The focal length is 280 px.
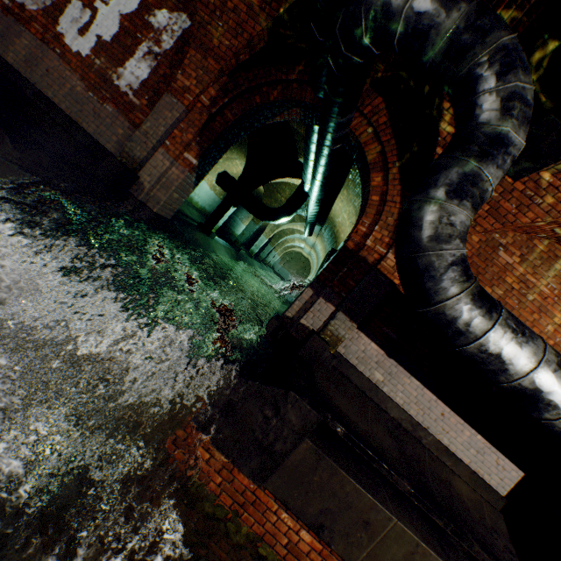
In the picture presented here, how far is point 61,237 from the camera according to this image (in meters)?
3.07

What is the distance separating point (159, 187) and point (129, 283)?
2.47 metres

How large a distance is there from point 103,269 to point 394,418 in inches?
207

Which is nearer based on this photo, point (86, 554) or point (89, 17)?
point (86, 554)

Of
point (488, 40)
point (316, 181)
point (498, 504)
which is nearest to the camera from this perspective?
point (488, 40)

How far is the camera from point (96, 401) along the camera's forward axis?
3336mm

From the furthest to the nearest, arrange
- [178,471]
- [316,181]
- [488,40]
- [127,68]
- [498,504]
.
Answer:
1. [316,181]
2. [127,68]
3. [498,504]
4. [178,471]
5. [488,40]

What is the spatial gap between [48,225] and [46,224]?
2 centimetres

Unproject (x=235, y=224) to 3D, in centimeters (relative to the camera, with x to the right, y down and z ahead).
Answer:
(-472, -582, 2934)

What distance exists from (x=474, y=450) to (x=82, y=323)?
6.63 m

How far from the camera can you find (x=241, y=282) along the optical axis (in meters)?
10.5

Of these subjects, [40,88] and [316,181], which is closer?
[40,88]

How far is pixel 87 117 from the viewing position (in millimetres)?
5492

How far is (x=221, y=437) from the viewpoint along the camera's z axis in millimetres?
2963

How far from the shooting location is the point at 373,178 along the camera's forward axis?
521 centimetres

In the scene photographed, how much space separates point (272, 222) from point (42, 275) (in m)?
8.55

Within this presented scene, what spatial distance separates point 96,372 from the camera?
11.0 feet

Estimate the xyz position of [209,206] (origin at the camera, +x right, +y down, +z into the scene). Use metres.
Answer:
(-5.40, -5.59, 21.19)

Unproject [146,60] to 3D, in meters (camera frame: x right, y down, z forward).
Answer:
(-2.59, -4.25, 5.43)

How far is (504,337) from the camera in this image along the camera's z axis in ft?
8.04

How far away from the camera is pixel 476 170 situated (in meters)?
2.47

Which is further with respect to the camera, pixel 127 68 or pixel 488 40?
pixel 127 68

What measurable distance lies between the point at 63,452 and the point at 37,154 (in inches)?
143
